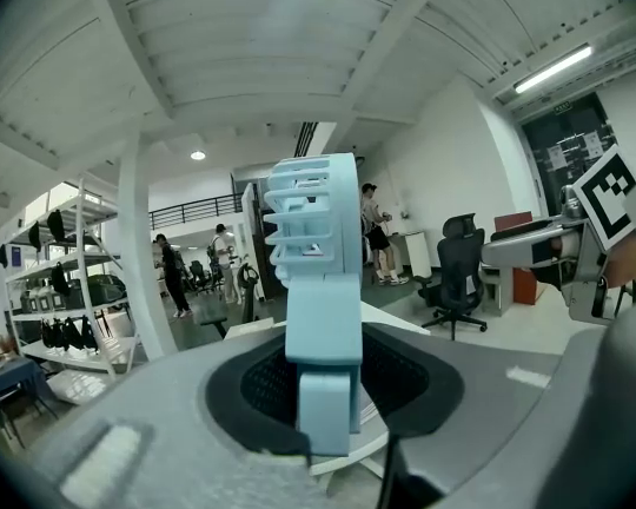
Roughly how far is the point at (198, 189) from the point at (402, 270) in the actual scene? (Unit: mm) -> 7096 millimeters
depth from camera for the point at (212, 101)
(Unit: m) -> 1.325 meters
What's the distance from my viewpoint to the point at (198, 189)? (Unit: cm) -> 568.4 centimeters
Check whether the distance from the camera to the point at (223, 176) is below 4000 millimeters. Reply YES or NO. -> NO
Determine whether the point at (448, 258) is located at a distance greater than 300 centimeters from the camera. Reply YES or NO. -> NO
